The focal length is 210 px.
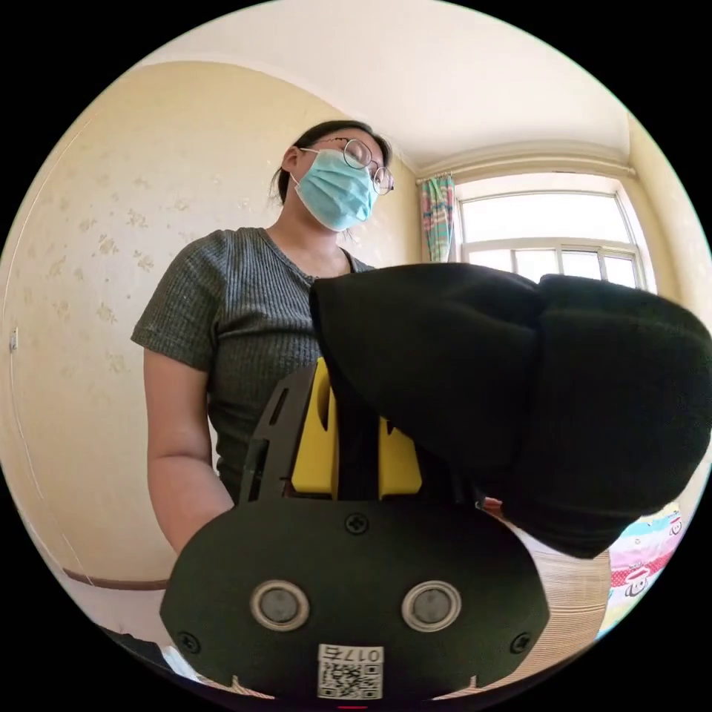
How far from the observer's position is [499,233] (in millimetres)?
1442

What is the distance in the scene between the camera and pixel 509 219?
1345 millimetres

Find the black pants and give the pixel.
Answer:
(519, 393)

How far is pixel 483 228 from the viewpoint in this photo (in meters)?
1.54

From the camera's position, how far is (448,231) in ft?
4.91

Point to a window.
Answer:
(549, 230)

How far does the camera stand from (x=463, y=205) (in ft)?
5.37
